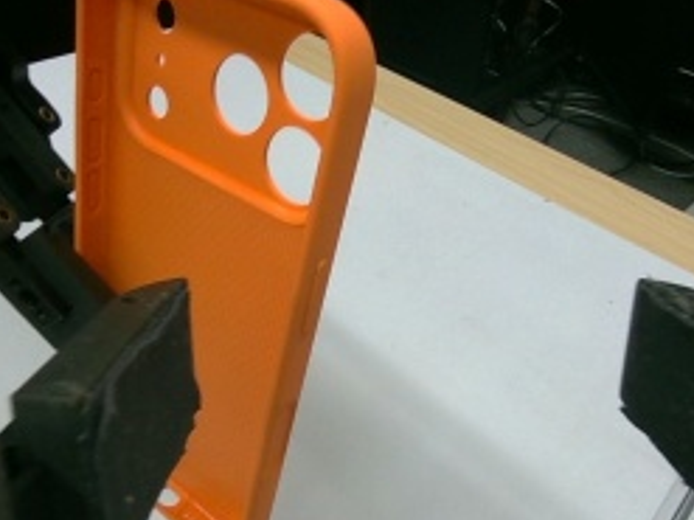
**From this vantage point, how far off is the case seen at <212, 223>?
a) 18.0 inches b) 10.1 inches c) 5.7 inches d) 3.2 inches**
c

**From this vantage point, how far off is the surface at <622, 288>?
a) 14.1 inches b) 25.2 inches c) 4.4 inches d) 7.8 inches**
a

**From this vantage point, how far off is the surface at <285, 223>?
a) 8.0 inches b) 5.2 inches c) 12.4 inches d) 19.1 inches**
b

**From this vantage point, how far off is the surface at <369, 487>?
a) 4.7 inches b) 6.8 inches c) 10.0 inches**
c

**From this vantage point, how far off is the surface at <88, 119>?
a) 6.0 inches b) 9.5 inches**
a

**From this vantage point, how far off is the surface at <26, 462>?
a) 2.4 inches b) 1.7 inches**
a

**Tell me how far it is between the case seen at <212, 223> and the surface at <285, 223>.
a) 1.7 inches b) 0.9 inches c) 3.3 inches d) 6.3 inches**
b

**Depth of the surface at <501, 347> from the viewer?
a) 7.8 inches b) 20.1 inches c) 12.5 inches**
c

